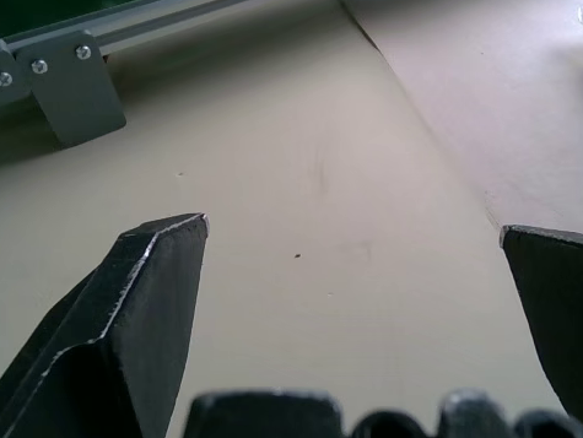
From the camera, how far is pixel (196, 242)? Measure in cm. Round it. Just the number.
10
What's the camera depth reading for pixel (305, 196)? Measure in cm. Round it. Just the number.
27
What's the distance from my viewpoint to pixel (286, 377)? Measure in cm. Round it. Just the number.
21
